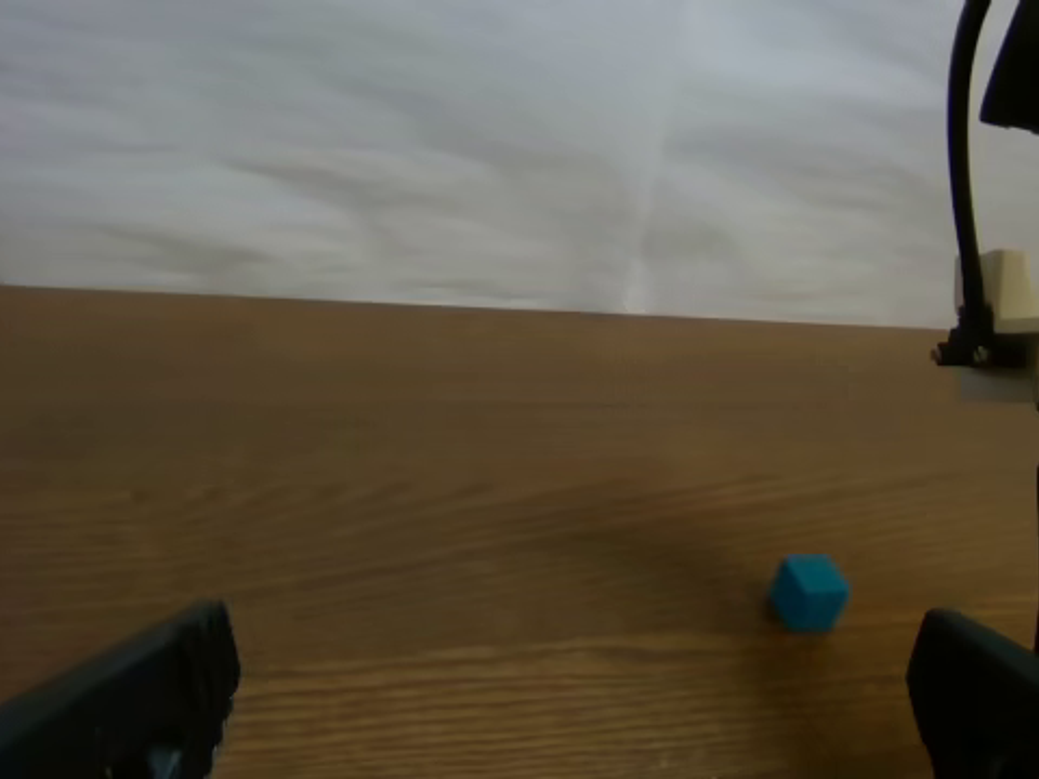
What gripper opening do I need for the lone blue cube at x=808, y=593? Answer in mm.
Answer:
39
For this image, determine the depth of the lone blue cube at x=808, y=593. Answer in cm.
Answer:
34.5
